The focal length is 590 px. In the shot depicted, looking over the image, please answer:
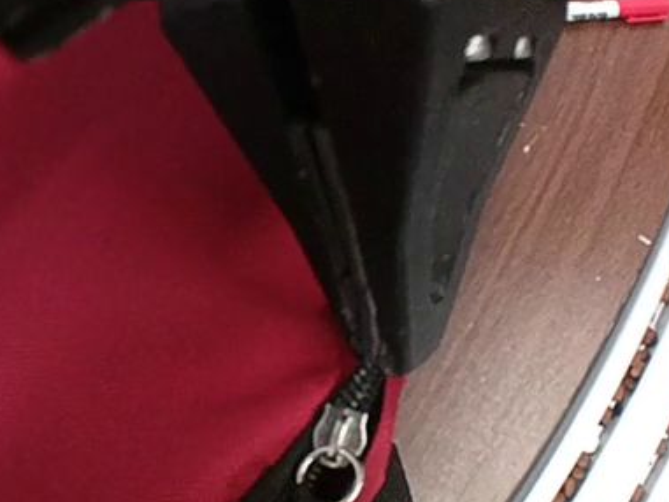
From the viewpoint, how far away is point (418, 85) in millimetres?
69

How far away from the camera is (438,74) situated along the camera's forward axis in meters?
0.069

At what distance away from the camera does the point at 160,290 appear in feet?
0.481

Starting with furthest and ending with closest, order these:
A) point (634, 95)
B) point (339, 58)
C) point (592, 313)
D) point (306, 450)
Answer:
point (634, 95) → point (592, 313) → point (306, 450) → point (339, 58)

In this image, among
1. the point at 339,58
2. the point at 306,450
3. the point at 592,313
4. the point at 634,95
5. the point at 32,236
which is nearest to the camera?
the point at 339,58

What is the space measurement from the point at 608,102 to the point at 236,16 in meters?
0.248

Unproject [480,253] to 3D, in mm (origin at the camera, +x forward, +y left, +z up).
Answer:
(239, -60, -1)

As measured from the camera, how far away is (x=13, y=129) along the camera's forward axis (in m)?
0.164

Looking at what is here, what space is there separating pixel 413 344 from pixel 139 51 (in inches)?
5.22

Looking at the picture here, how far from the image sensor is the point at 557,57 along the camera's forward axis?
0.914 feet

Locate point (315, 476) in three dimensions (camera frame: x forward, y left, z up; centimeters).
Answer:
(11.3, 0.3, -4.5)

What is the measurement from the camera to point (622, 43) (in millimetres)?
285

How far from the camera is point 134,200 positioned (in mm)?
160

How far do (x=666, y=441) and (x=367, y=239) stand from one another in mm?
196

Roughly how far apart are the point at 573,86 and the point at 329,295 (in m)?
0.223

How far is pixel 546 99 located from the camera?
26.8cm

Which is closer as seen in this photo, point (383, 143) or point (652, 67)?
point (383, 143)

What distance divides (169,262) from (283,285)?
0.031 metres

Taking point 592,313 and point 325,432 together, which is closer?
point 325,432

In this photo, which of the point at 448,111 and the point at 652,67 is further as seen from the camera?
the point at 652,67

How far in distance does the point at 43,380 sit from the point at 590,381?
0.198 m

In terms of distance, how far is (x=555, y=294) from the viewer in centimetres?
23.3

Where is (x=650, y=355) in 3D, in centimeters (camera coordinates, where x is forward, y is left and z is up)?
(22.7, -13.6, -4.4)
